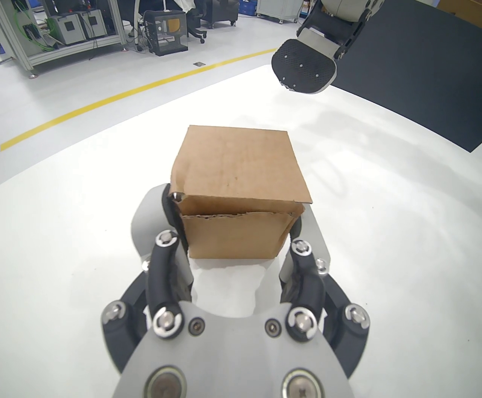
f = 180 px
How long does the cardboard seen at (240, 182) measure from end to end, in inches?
Maybe 4.2 inches.
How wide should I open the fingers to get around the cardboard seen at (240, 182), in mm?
Looks like 76 millimeters.
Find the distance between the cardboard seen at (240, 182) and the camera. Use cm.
Around 10.3 centimeters.
